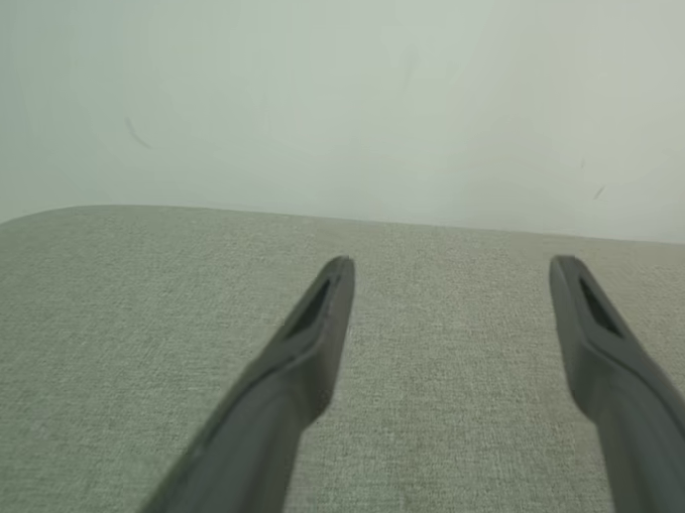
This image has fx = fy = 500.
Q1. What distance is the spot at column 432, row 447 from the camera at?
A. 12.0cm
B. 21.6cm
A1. B

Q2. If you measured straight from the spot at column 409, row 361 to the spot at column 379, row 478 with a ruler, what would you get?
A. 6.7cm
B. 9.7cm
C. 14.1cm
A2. A

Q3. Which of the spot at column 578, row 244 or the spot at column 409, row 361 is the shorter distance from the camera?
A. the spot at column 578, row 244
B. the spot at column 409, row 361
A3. B

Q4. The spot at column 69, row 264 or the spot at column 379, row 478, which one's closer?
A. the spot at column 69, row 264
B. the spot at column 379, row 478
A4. B

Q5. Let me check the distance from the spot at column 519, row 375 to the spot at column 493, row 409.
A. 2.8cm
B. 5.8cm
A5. A

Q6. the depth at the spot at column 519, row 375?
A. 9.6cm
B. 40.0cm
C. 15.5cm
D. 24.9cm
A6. D

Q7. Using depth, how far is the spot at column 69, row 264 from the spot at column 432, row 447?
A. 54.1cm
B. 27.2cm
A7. B

